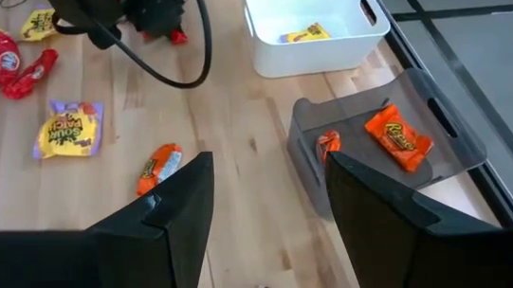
**Gust hitting the yellow packet at (x=67, y=129) on its outward-facing side: would it move right or left in the photo?**
right

**If I nudge the orange packet at (x=398, y=136) away from the yellow packet at (x=67, y=129), which way does it travel in the photo, right or left?**
right

